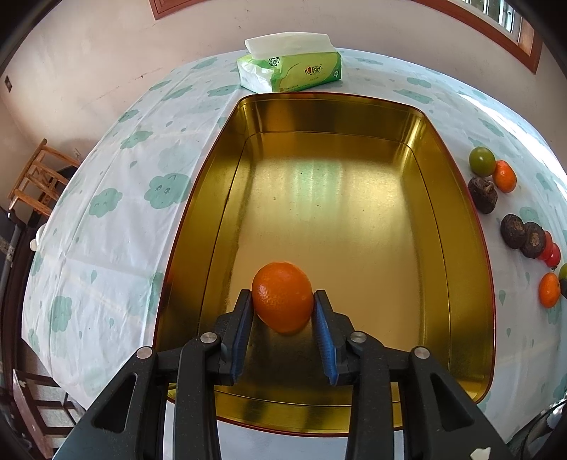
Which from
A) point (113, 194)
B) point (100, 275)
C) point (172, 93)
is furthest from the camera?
point (172, 93)

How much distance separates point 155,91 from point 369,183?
50.5 centimetres

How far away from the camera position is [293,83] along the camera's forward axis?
0.24 metres

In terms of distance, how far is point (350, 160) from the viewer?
185 mm

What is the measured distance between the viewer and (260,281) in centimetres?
11.2

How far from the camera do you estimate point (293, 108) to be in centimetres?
17.9

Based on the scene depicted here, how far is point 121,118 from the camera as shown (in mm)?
320

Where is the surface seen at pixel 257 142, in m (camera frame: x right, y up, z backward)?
(-0.025, 0.099, -0.203)

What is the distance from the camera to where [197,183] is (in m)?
0.12

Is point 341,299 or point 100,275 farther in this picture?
point 100,275

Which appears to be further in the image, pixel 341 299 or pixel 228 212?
pixel 228 212

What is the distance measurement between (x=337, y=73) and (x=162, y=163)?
284mm

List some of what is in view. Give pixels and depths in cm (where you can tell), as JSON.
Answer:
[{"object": "orange mandarin", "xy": [282, 296], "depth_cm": 10.5}, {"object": "gold tin box", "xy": [461, 248], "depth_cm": 11.7}, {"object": "green tissue pack", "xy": [291, 65], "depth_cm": 21.6}, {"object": "wooden chair", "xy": [35, 177]}]

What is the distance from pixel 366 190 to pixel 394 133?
0.09 meters

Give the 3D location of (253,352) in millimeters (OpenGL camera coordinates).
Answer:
(-18, -70, -122)

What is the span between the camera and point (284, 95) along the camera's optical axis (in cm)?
16.7

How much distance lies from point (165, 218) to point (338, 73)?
32.1 centimetres

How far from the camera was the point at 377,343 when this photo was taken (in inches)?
2.81
